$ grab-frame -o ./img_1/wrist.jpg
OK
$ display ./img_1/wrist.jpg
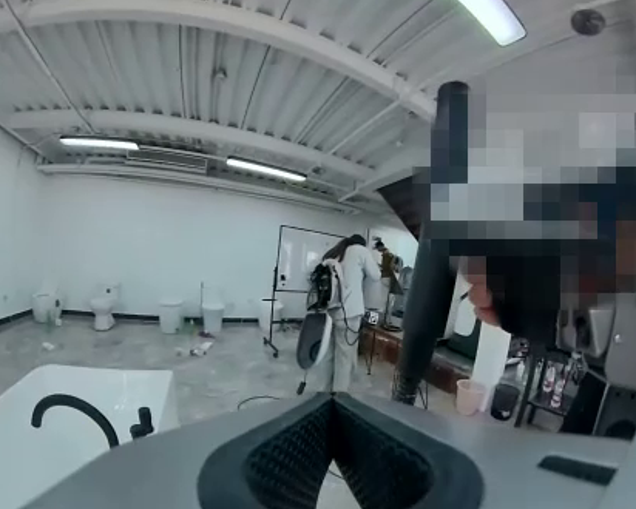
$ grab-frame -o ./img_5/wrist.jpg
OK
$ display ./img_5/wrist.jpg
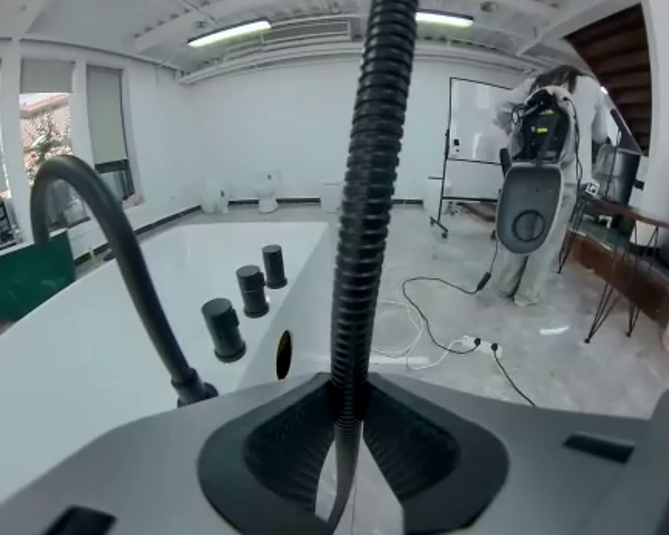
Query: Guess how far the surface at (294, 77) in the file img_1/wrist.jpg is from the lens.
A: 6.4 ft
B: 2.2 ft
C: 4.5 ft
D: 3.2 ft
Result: A
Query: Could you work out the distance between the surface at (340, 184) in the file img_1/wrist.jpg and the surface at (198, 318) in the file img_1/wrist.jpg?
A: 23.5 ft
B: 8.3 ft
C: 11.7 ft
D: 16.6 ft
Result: C
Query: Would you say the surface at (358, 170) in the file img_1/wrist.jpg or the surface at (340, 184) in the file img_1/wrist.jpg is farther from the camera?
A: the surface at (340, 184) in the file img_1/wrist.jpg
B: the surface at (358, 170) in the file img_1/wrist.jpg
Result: A
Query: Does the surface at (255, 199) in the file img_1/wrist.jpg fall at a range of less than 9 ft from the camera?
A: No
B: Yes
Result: A
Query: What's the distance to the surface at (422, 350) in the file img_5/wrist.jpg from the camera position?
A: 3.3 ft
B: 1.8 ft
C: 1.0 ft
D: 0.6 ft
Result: A
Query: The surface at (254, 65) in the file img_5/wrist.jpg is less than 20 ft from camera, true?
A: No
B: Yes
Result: B
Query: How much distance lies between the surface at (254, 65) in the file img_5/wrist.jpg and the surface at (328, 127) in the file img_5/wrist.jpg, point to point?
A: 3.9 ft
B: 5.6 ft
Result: B
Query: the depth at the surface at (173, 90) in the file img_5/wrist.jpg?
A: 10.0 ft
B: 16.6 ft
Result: A
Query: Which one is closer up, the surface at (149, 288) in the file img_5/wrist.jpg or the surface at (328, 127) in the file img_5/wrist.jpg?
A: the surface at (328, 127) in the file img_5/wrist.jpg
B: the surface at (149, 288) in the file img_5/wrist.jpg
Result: B
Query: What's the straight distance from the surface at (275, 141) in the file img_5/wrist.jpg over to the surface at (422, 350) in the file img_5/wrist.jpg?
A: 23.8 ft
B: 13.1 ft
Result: B
